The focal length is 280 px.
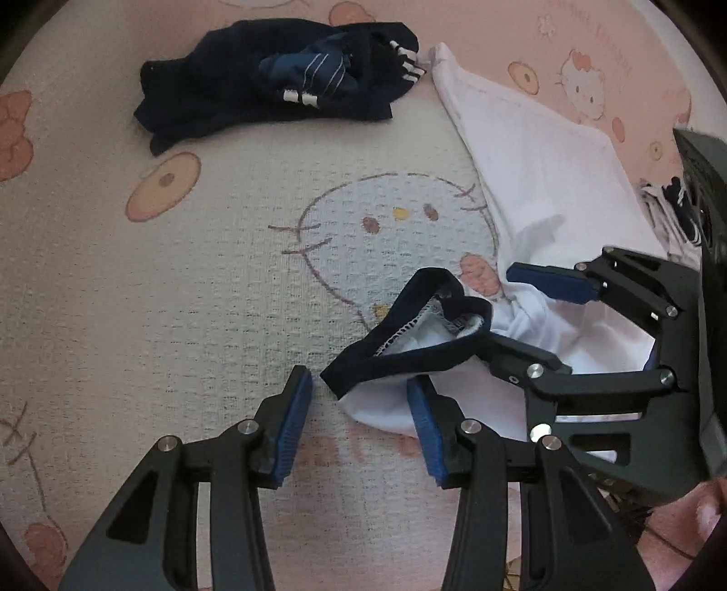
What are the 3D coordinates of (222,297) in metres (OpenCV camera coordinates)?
(-0.084, -0.003, 0.153)

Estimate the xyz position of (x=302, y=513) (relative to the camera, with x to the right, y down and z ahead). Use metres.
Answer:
(-0.033, 0.114, 0.116)

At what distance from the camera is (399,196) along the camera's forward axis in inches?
7.47

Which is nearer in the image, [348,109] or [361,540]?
[361,540]

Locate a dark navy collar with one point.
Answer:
(409,337)

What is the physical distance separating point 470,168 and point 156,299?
10.39 inches

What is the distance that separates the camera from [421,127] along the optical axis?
227 mm

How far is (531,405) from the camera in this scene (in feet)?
0.314

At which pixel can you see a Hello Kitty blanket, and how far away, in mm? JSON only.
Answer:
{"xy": [182, 282], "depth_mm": 151}

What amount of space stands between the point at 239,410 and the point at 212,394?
18mm

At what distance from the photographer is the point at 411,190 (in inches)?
7.63

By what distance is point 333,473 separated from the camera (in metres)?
0.127

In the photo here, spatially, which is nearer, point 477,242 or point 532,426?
point 532,426

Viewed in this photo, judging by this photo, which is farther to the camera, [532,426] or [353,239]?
[353,239]

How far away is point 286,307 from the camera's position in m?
0.156

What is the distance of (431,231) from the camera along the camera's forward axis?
0.600 ft

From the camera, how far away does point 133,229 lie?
155mm

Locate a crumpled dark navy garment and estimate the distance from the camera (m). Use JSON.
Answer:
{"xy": [277, 87], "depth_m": 0.170}

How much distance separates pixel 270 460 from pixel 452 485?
53 millimetres

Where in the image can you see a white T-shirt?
(541, 182)

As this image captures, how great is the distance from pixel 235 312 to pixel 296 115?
0.563ft
